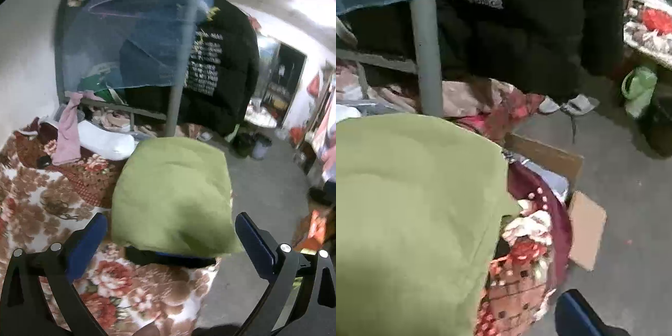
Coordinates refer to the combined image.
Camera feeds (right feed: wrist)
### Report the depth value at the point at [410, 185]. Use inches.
19 in.

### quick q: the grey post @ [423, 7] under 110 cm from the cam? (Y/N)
Y.

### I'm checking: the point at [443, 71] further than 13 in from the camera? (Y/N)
Y.

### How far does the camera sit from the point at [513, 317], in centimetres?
53 cm.

